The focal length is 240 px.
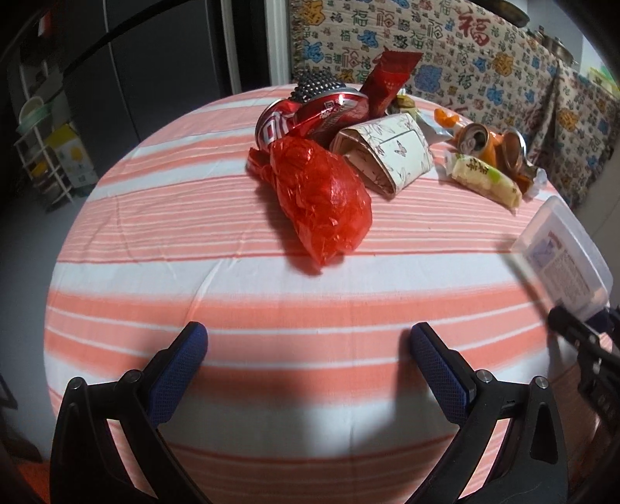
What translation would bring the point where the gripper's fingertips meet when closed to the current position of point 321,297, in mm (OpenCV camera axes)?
(7, -12, 4)

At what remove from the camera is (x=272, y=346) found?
0.117 metres

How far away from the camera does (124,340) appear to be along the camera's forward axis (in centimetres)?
11.4

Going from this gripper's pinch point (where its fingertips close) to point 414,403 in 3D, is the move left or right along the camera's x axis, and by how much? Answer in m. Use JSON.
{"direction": "right", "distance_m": 0.053}

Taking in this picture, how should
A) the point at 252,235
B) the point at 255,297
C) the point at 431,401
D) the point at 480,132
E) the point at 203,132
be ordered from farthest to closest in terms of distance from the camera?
1. the point at 203,132
2. the point at 480,132
3. the point at 252,235
4. the point at 255,297
5. the point at 431,401

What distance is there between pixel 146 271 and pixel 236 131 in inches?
7.56

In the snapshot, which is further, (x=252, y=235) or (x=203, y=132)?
(x=203, y=132)

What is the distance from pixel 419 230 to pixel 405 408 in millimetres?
119

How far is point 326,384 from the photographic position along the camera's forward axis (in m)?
0.104

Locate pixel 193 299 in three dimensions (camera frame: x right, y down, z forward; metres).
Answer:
(-0.069, 0.026, 0.133)

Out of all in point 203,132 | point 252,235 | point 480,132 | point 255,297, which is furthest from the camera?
point 203,132

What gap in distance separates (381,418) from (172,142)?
1.125 feet

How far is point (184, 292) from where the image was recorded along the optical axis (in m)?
0.135

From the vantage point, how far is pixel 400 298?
0.434ft

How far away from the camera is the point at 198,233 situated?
0.161m

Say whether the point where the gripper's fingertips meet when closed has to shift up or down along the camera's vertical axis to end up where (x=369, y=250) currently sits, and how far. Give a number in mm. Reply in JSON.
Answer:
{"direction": "up", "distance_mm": 38}

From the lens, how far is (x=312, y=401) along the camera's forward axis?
3.90 inches

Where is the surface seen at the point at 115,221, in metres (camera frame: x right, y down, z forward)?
(-0.183, -0.033, 0.173)

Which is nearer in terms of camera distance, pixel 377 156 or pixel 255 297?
pixel 255 297

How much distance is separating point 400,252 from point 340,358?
79 mm

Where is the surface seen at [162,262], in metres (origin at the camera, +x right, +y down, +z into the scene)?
(-0.103, 0.004, 0.148)

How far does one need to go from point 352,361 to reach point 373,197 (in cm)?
12.2

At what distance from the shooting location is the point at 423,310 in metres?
0.128

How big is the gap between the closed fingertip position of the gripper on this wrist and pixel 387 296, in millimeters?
47

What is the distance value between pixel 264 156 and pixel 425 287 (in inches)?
5.94

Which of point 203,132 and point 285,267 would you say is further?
point 203,132

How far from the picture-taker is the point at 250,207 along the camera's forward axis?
0.173m
